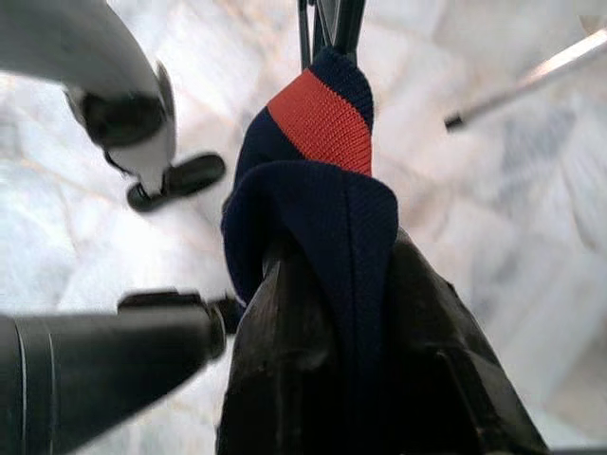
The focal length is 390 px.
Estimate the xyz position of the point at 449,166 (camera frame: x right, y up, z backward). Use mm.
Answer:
(289, 111, -751)

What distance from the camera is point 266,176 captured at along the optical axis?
0.256ft

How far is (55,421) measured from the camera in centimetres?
20.9

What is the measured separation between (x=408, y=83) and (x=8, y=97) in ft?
2.707

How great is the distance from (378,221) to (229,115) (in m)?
0.747

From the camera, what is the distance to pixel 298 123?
0.086 meters

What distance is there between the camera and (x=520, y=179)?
0.748 metres

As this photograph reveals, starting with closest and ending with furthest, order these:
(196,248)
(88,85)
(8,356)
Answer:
(8,356) → (88,85) → (196,248)

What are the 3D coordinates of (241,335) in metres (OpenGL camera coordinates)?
(-0.010, -0.018, -0.059)

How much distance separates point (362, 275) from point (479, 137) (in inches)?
31.53

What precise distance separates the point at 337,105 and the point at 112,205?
2.502 ft

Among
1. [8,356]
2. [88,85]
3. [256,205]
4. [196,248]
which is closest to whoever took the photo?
[256,205]

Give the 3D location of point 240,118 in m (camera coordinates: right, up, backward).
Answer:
(-0.125, 0.209, -0.763)

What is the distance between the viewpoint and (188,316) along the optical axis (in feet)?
1.160

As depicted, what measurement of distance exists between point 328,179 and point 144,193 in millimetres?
708

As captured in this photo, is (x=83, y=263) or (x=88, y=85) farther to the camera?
(x=83, y=263)

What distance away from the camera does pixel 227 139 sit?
2.479ft

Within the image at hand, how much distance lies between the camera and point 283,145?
0.088 m

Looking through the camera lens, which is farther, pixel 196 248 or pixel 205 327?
pixel 196 248

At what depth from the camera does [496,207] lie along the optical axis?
740mm

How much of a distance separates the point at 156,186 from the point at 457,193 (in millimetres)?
563

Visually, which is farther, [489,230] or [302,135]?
[489,230]

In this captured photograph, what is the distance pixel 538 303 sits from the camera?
714 millimetres
